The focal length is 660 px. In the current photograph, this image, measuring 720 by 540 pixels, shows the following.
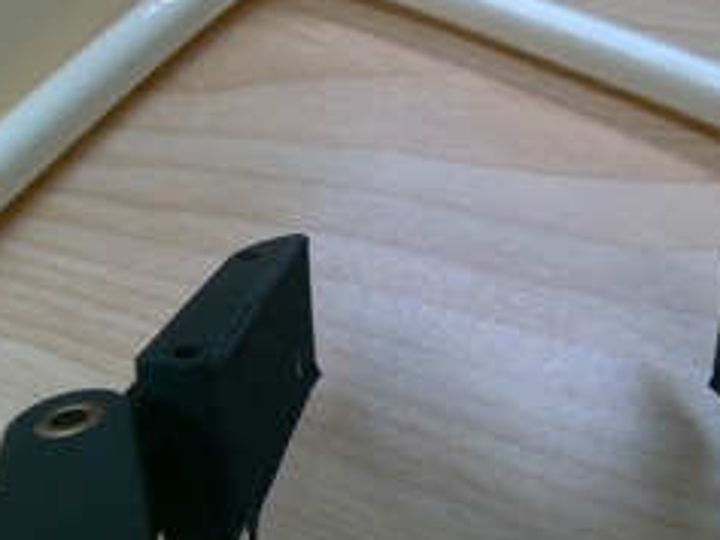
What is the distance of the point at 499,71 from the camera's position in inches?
5.82

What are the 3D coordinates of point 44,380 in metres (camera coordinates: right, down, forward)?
(-0.055, 0.019, 0.126)

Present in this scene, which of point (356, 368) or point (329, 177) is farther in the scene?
point (329, 177)

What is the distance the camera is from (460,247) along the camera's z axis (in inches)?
5.03

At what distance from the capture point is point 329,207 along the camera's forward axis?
0.136 m

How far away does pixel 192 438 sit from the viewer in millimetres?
69

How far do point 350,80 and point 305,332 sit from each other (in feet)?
0.254

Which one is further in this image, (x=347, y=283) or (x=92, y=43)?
(x=92, y=43)

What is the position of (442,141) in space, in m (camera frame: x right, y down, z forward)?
(0.018, -0.028, 0.140)

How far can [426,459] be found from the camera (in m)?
0.110

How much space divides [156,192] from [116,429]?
0.282ft

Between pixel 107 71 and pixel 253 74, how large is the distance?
3.2 centimetres

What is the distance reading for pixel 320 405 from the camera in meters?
0.117

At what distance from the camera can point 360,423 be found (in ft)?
0.376

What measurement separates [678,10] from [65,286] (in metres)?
0.151

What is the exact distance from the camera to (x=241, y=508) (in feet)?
0.238

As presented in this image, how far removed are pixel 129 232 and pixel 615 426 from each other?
0.327 feet

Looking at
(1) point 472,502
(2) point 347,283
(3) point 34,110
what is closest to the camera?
(1) point 472,502

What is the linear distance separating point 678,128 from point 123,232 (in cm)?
11.8

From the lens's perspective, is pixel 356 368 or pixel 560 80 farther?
pixel 560 80

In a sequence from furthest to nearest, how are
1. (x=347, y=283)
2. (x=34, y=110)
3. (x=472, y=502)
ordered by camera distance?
(x=34, y=110), (x=347, y=283), (x=472, y=502)

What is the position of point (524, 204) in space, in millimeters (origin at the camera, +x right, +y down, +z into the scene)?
(33, -13, 130)

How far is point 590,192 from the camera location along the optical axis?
0.129m
